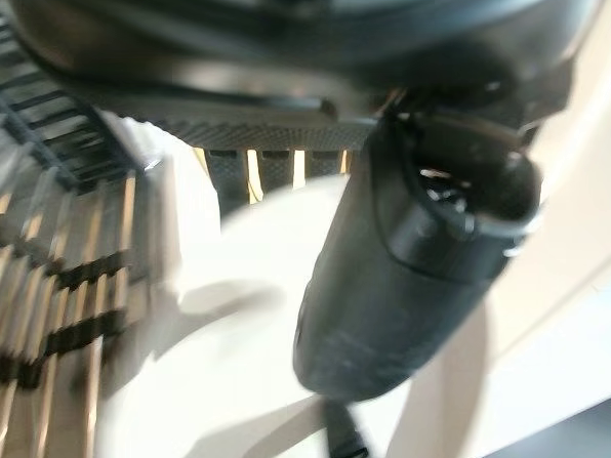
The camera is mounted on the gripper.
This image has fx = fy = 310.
The depth of the spot at 399,370 is 75 mm.
The depth of the spot at 180,119 is 63 mm.
Between the spot at 353,393 and the spot at 285,81, the more distant from the lens is the spot at 353,393.
The z-distance from the camera to the spot at 388,172 is 51 mm.
